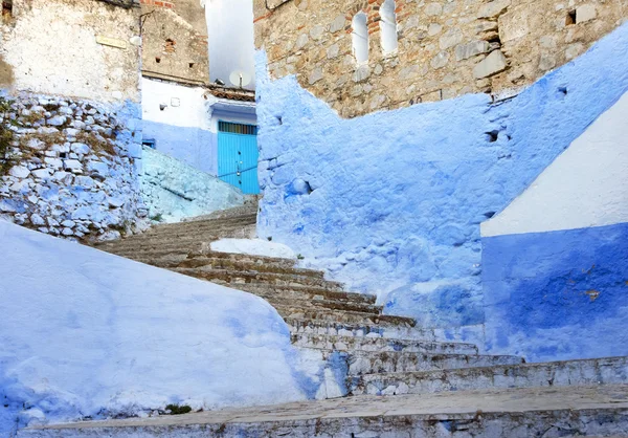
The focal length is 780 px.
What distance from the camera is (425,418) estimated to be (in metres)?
2.74

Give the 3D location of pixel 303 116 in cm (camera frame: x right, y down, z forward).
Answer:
(-12, -107, 817)

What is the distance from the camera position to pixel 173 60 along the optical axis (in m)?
17.5

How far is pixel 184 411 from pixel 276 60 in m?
5.38

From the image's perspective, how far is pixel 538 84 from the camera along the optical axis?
243 inches

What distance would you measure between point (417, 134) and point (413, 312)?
5.32 ft

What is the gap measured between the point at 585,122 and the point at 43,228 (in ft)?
19.9

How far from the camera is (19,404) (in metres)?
3.65

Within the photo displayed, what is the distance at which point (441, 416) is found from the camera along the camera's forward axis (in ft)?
8.89

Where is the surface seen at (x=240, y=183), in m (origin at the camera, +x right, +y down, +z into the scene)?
(-1.61, -0.76, 16.94)

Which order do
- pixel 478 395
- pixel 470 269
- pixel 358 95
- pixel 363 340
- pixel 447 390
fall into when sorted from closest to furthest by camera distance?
pixel 478 395 → pixel 447 390 → pixel 363 340 → pixel 470 269 → pixel 358 95

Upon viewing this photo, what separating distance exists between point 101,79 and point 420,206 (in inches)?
197

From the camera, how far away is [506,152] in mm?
6336

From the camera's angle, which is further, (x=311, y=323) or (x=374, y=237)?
(x=374, y=237)

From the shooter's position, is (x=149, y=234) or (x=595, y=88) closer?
(x=595, y=88)

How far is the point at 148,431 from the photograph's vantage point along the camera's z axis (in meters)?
3.33

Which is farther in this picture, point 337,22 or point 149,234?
point 149,234

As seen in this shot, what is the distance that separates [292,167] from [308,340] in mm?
3693

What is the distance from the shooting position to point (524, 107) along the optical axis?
6.27m

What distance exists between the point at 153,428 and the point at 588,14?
451cm

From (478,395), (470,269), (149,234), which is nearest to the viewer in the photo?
(478,395)

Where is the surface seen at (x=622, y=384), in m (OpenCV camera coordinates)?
(1.33, 0.71, 3.36)

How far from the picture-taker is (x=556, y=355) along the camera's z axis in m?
5.36
